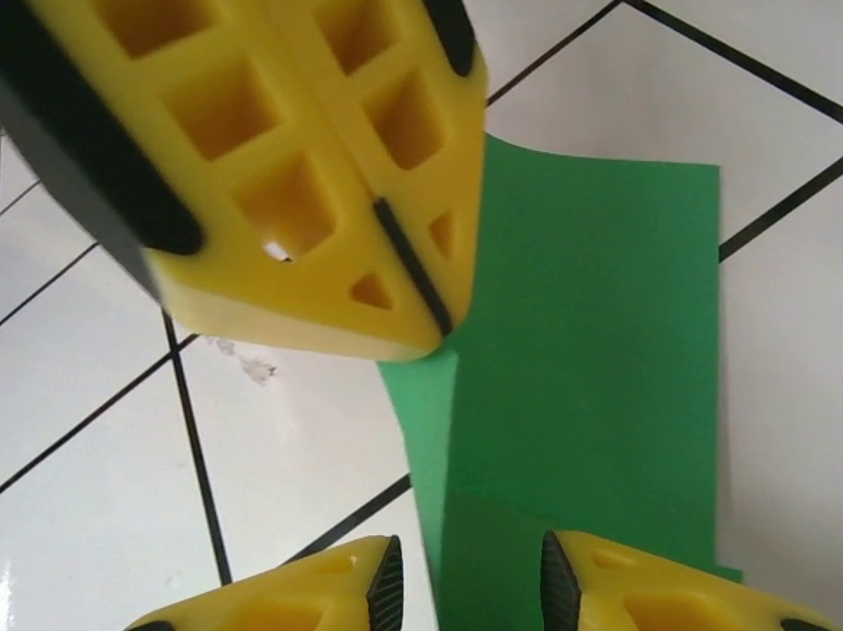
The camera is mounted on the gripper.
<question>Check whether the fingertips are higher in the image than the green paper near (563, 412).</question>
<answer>no</answer>
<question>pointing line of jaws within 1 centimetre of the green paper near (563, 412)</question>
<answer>no</answer>
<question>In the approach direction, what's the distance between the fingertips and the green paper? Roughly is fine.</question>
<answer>5 centimetres</answer>
